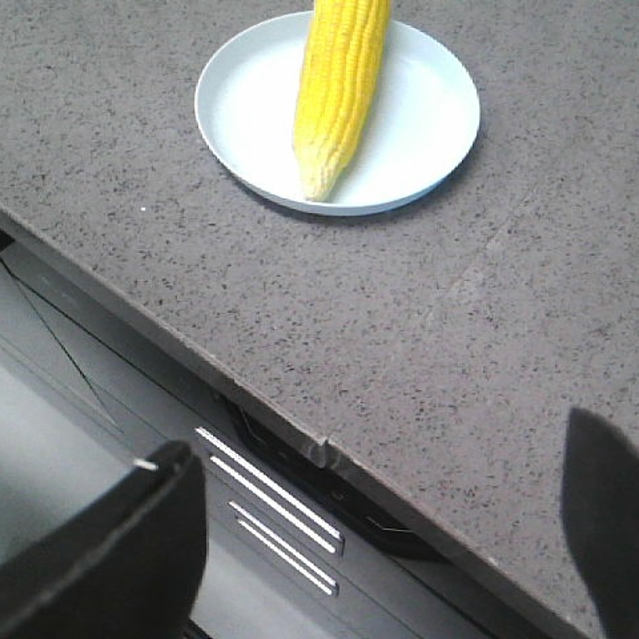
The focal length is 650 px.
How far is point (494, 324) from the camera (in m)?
0.369
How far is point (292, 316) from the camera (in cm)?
36.2
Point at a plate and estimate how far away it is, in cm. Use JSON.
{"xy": [420, 132], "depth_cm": 44.0}
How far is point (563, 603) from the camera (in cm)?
29.3
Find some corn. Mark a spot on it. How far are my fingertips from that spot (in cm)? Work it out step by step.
Where the fingertips would meet: pixel (391, 483), depth ≈ 11.7 cm
Corn: pixel (345, 43), depth ≈ 40.6 cm
Forward = object depth − fingertip depth = 40.6 − 11.7 = 28.9 cm
Right of the fingertips ≈ -2.1 cm
Down from the fingertips ≈ -19.3 cm
Distance = √(forward² + right² + down²) = √(28.9² + (-2.1)² + (-19.3)²) = 34.8 cm
